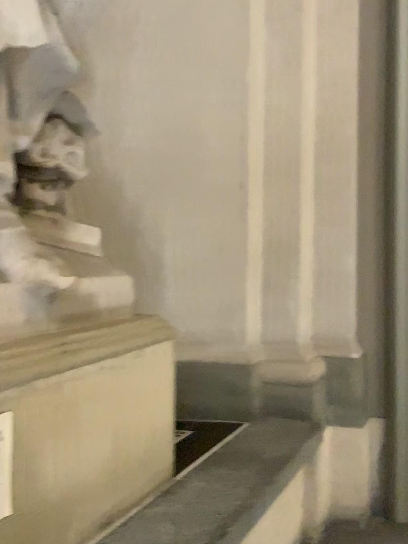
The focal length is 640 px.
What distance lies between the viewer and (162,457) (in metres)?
1.98

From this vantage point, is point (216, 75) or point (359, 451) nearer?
point (216, 75)

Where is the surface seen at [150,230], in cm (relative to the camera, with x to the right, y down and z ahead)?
(-23, -18, 273)

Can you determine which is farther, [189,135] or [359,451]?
[359,451]

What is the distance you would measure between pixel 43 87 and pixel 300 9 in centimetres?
173

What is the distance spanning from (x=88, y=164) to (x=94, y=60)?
445mm

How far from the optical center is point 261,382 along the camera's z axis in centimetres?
272

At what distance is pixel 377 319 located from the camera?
2962mm

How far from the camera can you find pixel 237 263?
2.68m

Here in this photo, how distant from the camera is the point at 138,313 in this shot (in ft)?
8.66

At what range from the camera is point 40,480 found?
144 cm

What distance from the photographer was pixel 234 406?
2706 millimetres

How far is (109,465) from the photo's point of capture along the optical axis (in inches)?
66.8

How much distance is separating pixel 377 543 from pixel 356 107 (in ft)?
6.26

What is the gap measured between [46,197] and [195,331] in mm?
1118

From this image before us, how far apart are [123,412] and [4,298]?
504 millimetres

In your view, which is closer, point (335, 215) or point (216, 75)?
point (216, 75)

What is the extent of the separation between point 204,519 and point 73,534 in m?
0.34

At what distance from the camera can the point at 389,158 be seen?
2.87 meters

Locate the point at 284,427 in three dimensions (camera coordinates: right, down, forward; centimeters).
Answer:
(32, 61, 257)

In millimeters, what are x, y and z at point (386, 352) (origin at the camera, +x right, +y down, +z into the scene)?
(836, 370, 2923)
